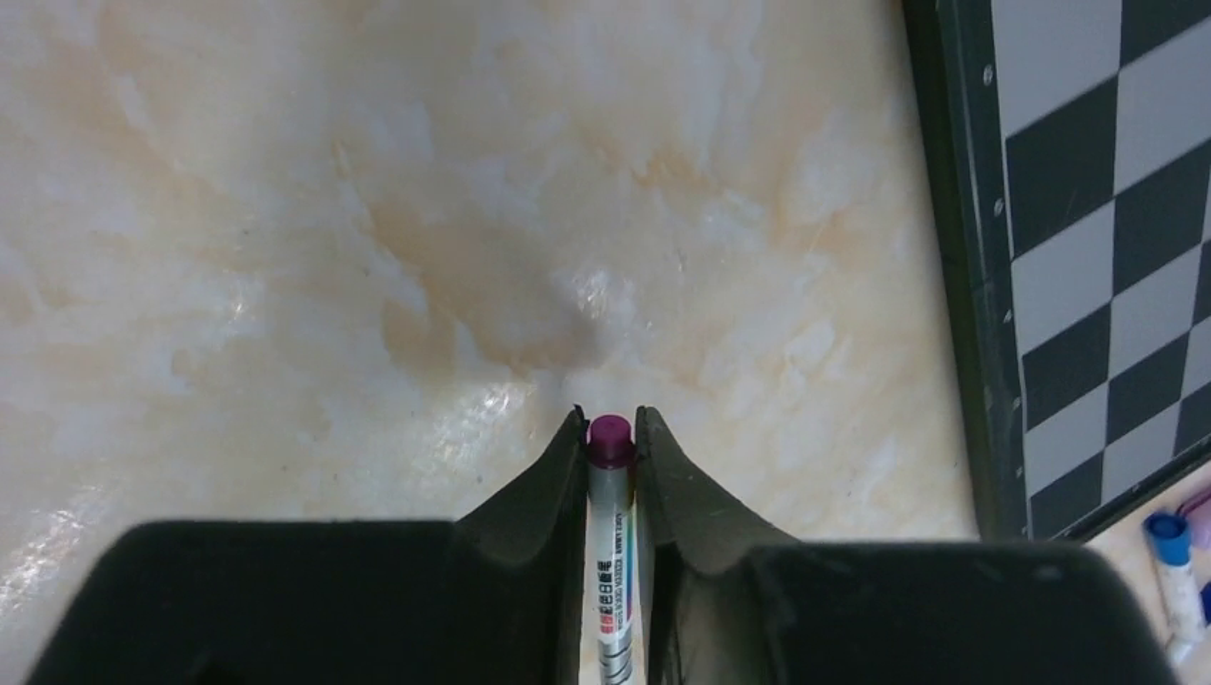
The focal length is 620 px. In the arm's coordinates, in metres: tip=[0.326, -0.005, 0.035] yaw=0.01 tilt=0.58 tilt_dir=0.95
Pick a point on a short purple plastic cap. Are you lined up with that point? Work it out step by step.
Short purple plastic cap: pixel (611, 448)
Going straight down, the gripper lands at: (589, 386)
Gap right in the picture ≈ -0.009 m (measured parallel to the ground, though from here the point appears right of the landing spot)
Gap up in the picture ≈ 0.008 m (measured parallel to the ground, though from here the point appears below the landing spot)
Picture right, in the arm's axes = (cos(yaw), sin(yaw)) = (cos(0.01), sin(0.01)) = (1.000, 0.010)
Picture up, in the arm's axes = (-sin(yaw), cos(yaw)) = (-0.010, 1.000)
Move = gap right · picture right + gap up · picture up = -0.009 · (1.000, 0.010) + 0.008 · (-0.010, 1.000) = (-0.009, 0.008) m
Goal = tip + move = (0.326, -0.005) + (-0.009, 0.008) = (0.317, 0.003) m
Length of the move = √((-0.009)² + 0.008²) = 0.012 m
Lined up (within 0.02 m)? 0.012 < 0.02, so yes
